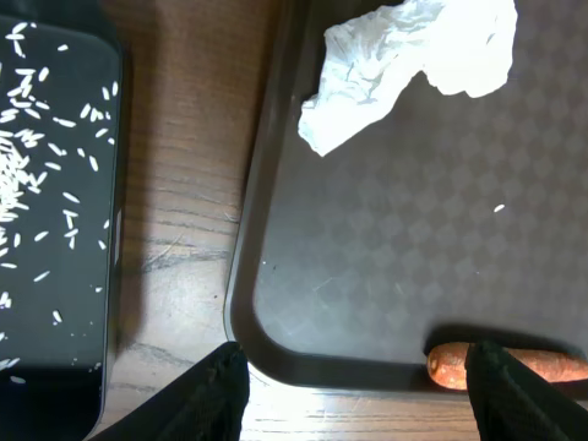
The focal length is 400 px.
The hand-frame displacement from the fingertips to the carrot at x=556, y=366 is 0.13 meters to the right, 0.12 meters down and 0.12 meters forward.
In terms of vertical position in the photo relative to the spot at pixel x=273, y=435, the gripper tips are further up.
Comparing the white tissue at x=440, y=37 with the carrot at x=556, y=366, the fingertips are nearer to the white tissue.
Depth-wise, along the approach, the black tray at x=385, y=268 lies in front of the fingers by 0.12 meters.
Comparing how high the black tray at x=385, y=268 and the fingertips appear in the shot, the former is higher.
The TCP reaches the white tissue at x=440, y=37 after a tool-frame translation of 0.04 meters to the right, 0.07 meters up and 0.12 meters forward.
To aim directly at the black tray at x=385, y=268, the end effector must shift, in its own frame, down.
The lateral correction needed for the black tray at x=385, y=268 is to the right.
